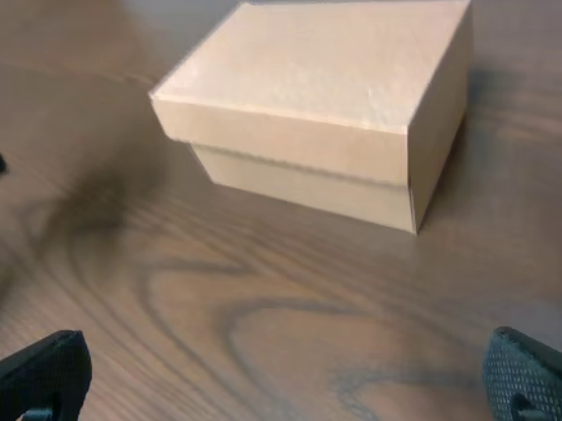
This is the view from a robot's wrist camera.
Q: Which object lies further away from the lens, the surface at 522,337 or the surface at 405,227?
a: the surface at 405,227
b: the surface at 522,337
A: a
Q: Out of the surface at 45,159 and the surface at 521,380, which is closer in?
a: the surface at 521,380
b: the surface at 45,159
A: a
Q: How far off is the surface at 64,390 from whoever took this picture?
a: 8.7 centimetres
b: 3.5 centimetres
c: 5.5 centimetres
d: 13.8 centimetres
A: a
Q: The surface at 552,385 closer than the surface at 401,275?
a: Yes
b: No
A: a
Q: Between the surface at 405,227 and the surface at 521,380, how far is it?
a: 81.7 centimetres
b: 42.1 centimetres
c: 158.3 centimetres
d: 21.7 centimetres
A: d
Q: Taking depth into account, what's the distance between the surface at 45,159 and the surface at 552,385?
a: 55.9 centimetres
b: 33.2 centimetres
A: a
